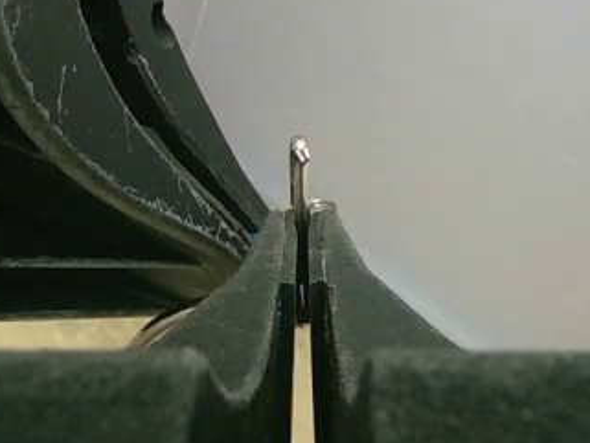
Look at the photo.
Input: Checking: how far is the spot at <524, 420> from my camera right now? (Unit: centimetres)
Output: about 3 cm
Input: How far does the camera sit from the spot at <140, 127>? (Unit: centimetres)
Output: about 13 cm
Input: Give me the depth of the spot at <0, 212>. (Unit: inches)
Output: about 6 in
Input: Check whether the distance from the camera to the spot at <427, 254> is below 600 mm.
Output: no
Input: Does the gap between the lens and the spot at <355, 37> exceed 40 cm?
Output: yes
